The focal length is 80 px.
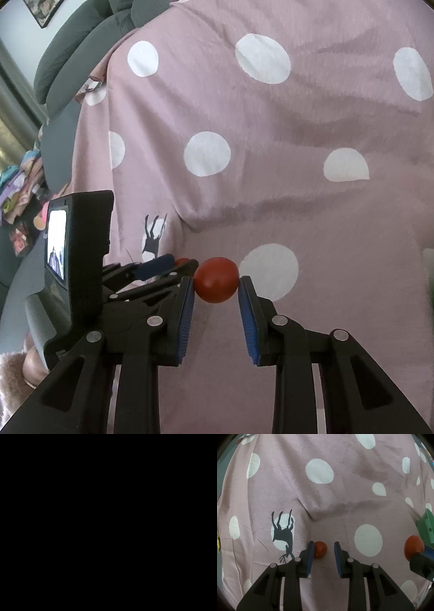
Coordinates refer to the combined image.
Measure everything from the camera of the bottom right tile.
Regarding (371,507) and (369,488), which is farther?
(369,488)

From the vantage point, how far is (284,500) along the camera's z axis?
152mm

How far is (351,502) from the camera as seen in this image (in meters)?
0.16

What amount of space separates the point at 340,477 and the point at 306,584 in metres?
0.23

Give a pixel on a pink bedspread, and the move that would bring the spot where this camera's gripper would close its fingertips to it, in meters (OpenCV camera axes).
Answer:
[339, 491], offset (0.028, -0.101, 0.033)

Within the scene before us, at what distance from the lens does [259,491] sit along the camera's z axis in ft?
0.42

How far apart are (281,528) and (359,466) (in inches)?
9.49

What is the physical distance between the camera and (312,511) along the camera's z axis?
149 mm

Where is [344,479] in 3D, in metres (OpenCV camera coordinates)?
(0.045, -0.107, 0.180)

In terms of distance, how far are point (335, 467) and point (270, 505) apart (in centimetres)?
17.4

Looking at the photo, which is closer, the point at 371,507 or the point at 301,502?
the point at 301,502

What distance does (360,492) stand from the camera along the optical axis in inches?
7.14

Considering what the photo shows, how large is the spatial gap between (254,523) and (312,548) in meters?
0.15

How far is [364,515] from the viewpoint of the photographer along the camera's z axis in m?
0.18

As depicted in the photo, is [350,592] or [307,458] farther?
[307,458]

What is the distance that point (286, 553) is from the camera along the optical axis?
133mm

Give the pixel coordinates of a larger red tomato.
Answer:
(413,547)

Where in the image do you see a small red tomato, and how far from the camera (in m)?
(320, 550), 0.124 m

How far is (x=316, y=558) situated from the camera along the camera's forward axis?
4.93 inches

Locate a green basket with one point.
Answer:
[426, 528]

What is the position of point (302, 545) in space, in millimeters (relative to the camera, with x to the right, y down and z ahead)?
(-33, 32, 115)
